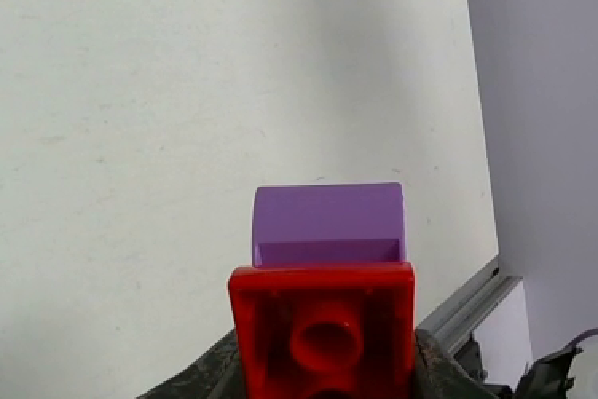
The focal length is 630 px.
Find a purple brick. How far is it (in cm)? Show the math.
Position in the image: (350, 222)
Opposite edges: (253, 227), (403, 222)
Span in the image = √((403 − 253)² + (227 − 222)²) = 150 px
Real span ≈ 3.1 cm
Distance = focal length × real span ÷ span in the image = 630 × 3.1 ÷ 150 = 13.0 cm
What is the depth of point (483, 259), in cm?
72.3
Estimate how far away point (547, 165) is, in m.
0.754
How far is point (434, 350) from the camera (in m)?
0.124
